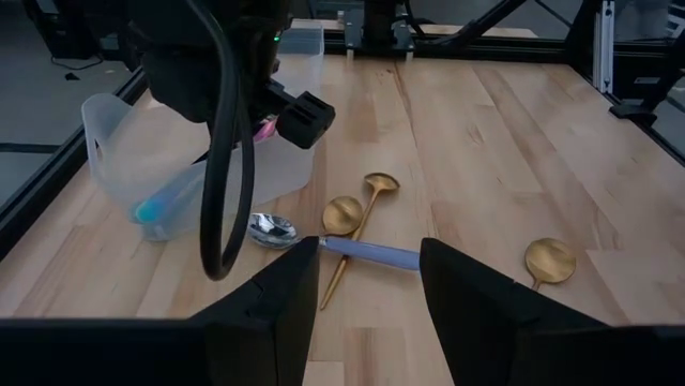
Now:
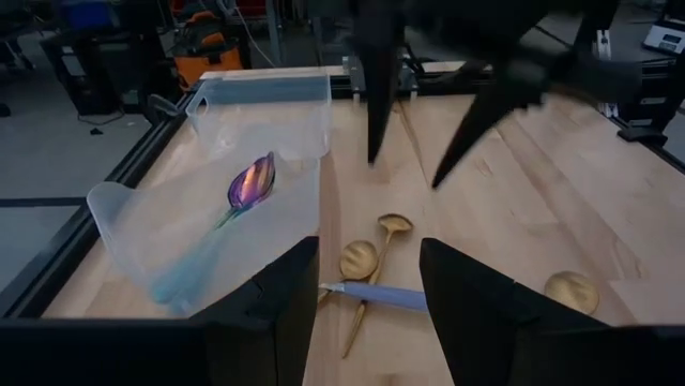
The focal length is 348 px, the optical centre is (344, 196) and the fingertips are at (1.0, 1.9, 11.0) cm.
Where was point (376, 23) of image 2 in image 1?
out of view
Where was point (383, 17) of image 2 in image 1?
out of view
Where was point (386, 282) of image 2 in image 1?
[369, 239]
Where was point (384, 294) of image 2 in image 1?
[366, 250]
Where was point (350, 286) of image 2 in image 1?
[332, 241]
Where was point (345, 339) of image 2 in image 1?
[324, 292]
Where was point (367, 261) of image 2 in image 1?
[351, 217]
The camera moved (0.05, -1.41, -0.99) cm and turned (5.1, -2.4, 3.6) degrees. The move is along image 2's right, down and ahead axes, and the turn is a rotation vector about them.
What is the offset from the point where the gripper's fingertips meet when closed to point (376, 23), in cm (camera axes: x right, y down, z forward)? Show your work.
In image 1: out of view, so can't triangulate
Depth by eye ≈ 19.1 cm
Right of the camera = (x - centre x) * depth / focal length = (376 - 344) * 19.1 / 348 = 1.8 cm
Down from the camera = (y - centre y) * depth / focal length = (23 - 196) * 19.1 / 348 = -9.5 cm
Offset = (right, down, depth) - fingertips = (1.8, -9.5, 19.1) - (1.0, 1.9, 11.0) = (0.8, -11.4, 8.1) cm
Is that point where the fingertips would close? no
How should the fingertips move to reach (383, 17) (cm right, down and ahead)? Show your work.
In image 1: out of view, so can't triangulate
Depth by eye ≈ 18.9 cm
Right of the camera = (x - centre x) * depth / focal length = (383 - 344) * 18.9 / 348 = 2.1 cm
Down from the camera = (y - centre y) * depth / focal length = (17 - 196) * 18.9 / 348 = -9.7 cm
Offset = (right, down, depth) - fingertips = (2.1, -9.7, 18.9) - (1.0, 1.9, 11.0) = (1.1, -11.6, 7.9) cm
Is that point where the fingertips would close? no
